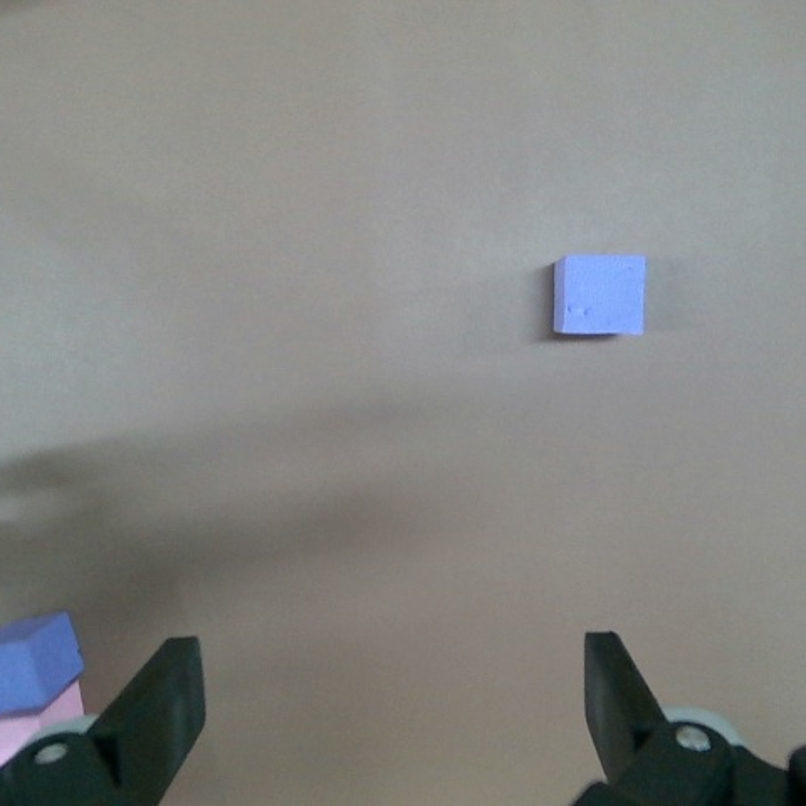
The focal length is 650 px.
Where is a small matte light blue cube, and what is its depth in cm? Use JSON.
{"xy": [596, 286], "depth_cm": 49.1}
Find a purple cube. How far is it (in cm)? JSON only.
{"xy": [19, 670], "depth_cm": 53.2}
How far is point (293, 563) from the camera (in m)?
0.589
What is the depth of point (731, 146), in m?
0.531
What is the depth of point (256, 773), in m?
0.617
